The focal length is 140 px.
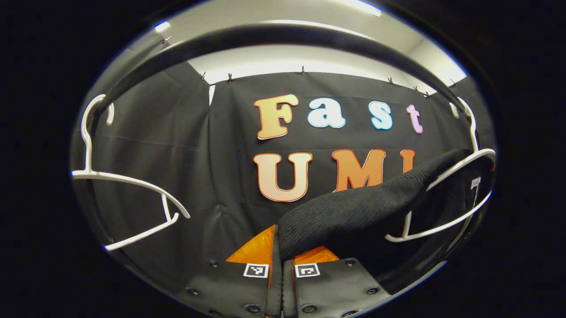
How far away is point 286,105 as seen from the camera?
0.769m

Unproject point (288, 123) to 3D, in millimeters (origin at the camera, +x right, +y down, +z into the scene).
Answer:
(37, -238, 746)

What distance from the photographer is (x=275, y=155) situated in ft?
2.345

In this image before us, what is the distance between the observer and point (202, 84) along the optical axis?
721mm

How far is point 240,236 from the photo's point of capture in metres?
0.703

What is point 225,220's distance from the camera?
67.8 centimetres

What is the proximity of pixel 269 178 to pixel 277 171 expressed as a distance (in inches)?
2.41

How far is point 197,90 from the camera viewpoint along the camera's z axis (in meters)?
0.669

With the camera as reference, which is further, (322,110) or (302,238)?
(322,110)

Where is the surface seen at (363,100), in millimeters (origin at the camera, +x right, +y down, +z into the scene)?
(533, -454, 738)

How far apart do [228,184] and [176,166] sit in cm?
31.8

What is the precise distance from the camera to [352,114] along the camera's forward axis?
73.0cm

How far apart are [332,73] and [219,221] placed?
4.395ft

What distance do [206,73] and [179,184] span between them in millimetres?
1041

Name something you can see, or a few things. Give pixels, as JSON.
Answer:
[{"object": "knit garment", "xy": [353, 212]}]

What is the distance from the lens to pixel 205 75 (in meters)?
0.820

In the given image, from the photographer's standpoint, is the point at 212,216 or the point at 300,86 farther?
the point at 300,86
